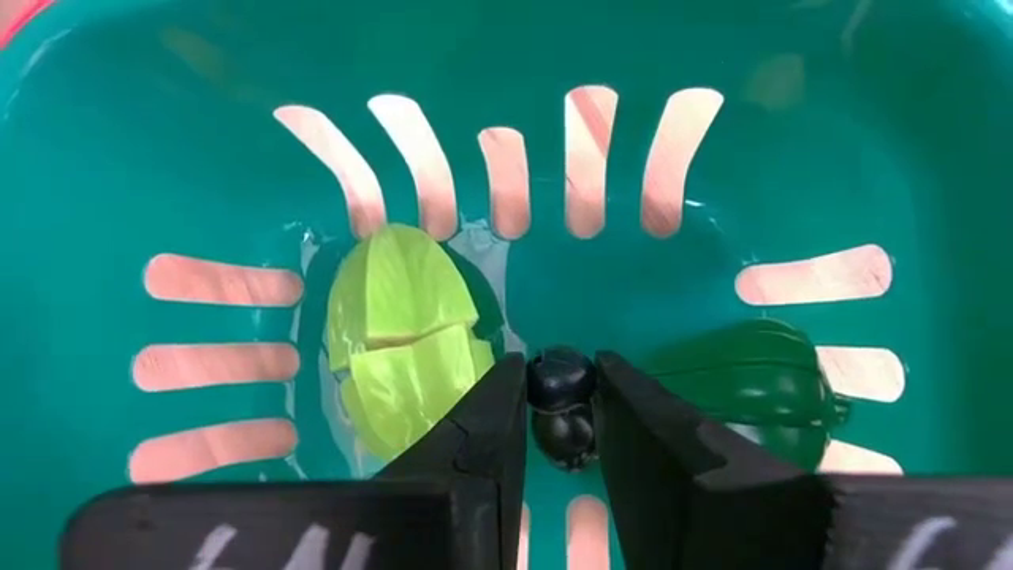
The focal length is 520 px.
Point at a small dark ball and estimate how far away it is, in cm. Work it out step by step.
Location: (561, 369)
Edge pixels: (561, 347), (561, 410)
Size in the image = 410 - 347 = 63 px
Physical size ≈ 1.2 cm
Distance from the camera = focal length * physical size / size in the image = 520 * 1.2 / 63 = 9.9 cm
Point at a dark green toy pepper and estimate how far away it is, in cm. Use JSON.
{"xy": [744, 371], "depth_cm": 13.4}
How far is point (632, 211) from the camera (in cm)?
17.5
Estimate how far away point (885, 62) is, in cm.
9.8
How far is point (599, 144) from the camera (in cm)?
15.1
